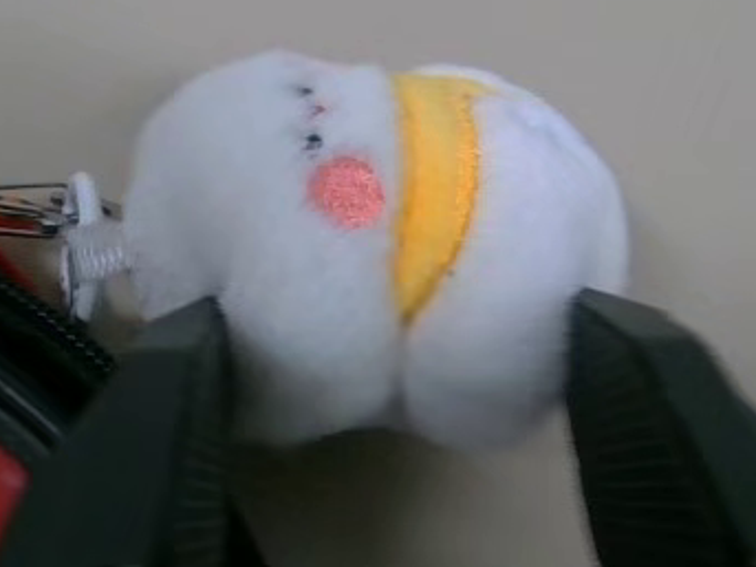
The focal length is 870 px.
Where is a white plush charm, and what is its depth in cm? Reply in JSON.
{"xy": [395, 234], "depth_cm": 9.0}
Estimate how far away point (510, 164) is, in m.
0.096
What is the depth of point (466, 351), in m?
0.092
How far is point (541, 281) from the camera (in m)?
0.093
